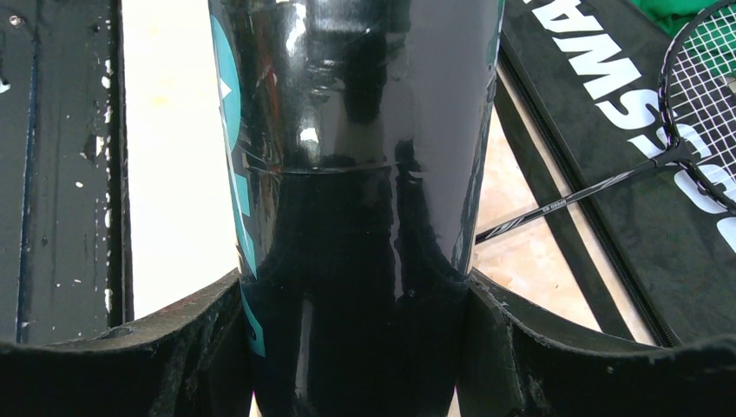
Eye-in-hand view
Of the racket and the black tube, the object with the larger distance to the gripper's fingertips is the racket.
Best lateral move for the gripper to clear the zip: left.
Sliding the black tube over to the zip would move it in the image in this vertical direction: down.
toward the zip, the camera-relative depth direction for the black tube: farther
